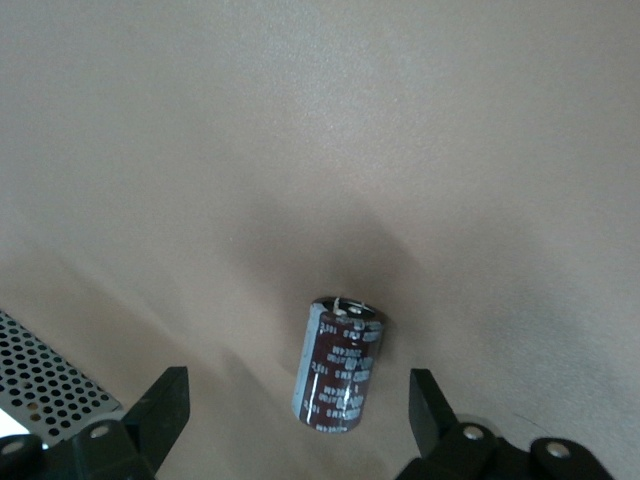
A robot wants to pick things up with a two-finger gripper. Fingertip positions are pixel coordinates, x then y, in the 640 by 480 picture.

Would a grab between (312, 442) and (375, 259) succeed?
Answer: Yes

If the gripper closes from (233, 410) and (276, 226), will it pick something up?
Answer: No

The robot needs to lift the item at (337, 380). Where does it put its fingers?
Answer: [[282, 341], [400, 368]]

